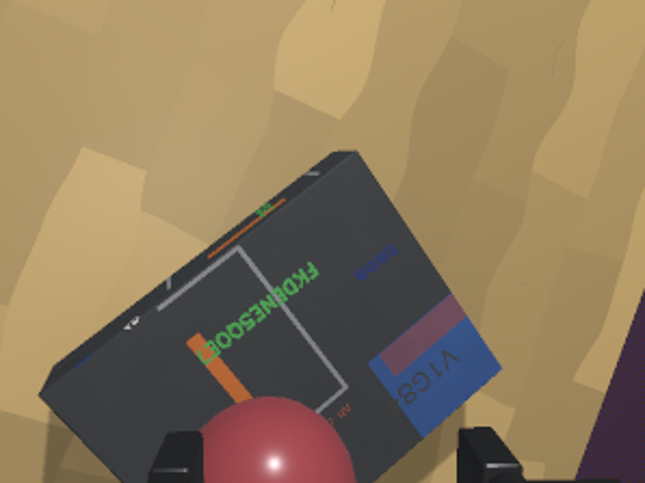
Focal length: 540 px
1. is the spot at pixel (338,144) nearer to camera compared to the spot at pixel (124,393)
(A) No
(B) Yes
(A) No
2. What depth would a depth sensor at the camera report for the box located at (286,330)?
(A) 2.7 cm
(B) 5.2 cm
(C) 19.9 cm
(D) 10.2 cm
(C) 19.9 cm
3. What's the camera depth reading for the spot at pixel (122,81)?
(A) 19.7 cm
(B) 6.0 cm
(C) 3.3 cm
(D) 10.9 cm
(A) 19.7 cm
4. The spot at pixel (202,146) — depth?
(A) 9.9 cm
(B) 20.9 cm
(C) 2.2 cm
(D) 4.7 cm
(B) 20.9 cm
